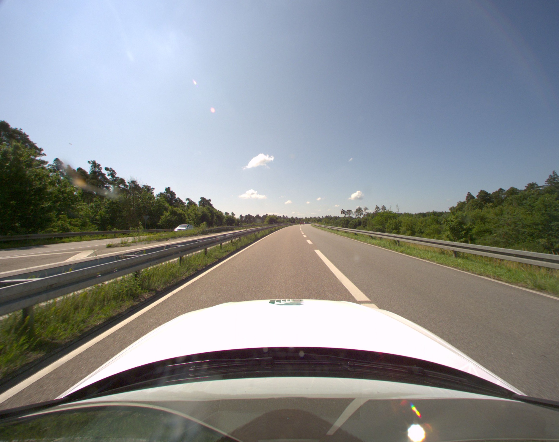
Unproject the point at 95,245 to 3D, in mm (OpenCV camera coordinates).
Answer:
(-13177, 1762, 14666)

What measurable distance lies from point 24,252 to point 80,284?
13.3 metres

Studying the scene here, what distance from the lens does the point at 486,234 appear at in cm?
3738

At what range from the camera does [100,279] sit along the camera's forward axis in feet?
11.5

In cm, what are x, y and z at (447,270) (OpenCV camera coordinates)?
(502, 152, 639)

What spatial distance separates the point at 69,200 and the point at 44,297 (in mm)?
36898

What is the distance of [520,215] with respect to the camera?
29.5 metres

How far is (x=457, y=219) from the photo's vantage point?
27164mm

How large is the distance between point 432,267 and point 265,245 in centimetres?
867

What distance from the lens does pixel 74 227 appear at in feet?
72.7

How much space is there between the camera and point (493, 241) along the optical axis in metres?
31.3

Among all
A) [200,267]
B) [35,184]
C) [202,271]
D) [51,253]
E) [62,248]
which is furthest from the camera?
[35,184]

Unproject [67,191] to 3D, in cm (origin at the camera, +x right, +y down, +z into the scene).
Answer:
(-2901, -373, 2810)

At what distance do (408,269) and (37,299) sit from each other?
8.00 m

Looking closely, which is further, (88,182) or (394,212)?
(394,212)

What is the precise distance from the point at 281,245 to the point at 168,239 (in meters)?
10.0

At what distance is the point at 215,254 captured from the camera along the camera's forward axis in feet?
29.6

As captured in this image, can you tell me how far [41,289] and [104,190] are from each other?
67481 mm

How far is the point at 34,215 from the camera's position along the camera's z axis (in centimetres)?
1733

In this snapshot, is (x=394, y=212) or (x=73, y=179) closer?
(x=73, y=179)

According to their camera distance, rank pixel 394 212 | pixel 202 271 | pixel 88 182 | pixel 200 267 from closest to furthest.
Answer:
pixel 202 271 < pixel 200 267 < pixel 88 182 < pixel 394 212

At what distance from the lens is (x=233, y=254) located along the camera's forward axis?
995 cm

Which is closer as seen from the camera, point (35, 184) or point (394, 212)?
point (35, 184)
